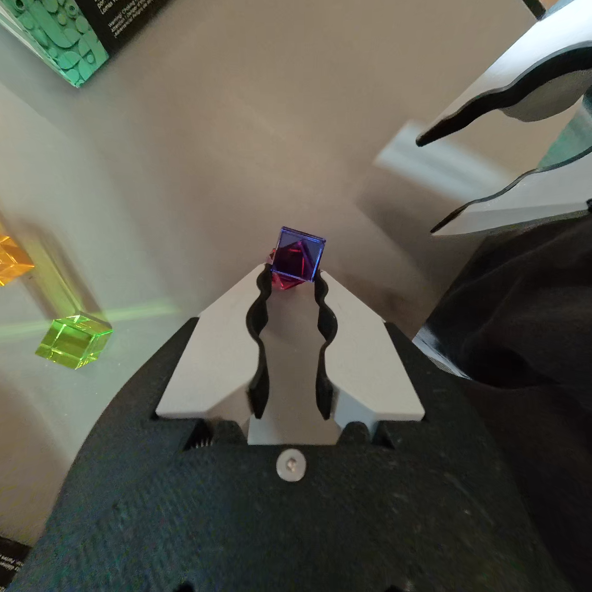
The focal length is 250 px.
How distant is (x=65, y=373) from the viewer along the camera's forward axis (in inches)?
7.02

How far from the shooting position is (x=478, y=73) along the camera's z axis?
0.231 m

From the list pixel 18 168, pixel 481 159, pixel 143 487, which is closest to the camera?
pixel 143 487

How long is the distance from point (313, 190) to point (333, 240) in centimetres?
4.5

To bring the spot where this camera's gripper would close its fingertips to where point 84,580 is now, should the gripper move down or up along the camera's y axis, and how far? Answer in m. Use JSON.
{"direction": "down", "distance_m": 0.057}

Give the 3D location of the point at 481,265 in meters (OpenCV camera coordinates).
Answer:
(0.173, -0.029, 0.232)

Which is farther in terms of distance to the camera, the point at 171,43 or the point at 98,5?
the point at 171,43

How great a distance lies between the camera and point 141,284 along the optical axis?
0.186 m

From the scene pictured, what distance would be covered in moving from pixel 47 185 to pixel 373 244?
0.812 ft

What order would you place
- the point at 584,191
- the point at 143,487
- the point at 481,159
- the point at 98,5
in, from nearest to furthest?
the point at 143,487
the point at 584,191
the point at 98,5
the point at 481,159

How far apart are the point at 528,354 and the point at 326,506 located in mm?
185

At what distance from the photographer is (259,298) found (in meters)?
0.106

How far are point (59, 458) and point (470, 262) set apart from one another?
1.221 feet

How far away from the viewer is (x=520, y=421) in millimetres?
151

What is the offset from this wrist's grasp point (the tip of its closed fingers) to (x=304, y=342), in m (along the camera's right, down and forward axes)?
(0.007, 0.054, 0.058)

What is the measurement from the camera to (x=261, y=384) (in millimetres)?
73

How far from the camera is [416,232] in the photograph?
226 millimetres

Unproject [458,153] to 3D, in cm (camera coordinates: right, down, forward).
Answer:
(15.0, -13.2, 23.1)

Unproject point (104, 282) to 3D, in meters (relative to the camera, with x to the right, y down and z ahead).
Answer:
(-0.140, -0.010, 0.181)

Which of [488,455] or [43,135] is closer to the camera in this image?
[488,455]

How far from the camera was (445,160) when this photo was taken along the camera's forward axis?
0.229 metres

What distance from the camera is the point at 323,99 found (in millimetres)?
206

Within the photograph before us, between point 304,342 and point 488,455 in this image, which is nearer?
point 488,455

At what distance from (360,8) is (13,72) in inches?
10.38

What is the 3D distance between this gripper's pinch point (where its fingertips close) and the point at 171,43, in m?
0.197

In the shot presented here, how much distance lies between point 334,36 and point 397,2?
0.068 metres

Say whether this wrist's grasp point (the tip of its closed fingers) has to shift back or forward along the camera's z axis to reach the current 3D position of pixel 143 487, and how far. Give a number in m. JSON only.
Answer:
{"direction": "back", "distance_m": 0.106}
